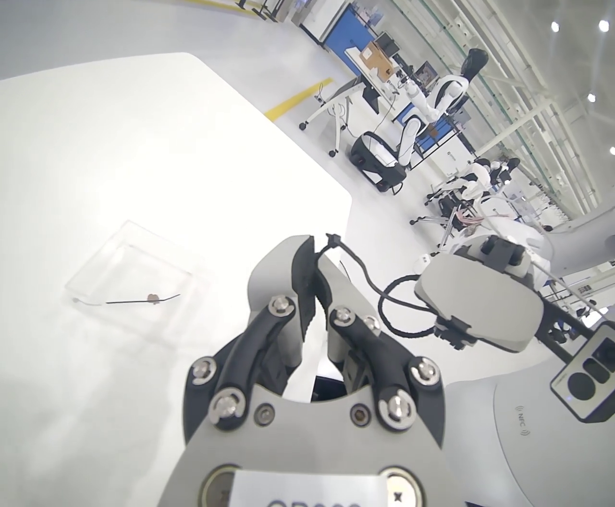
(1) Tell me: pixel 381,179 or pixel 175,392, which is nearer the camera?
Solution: pixel 175,392
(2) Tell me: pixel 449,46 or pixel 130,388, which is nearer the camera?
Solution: pixel 130,388
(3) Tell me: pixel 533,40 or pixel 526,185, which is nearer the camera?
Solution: pixel 533,40
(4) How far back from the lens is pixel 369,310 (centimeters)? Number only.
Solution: 10
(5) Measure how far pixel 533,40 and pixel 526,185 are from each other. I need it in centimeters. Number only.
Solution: 266
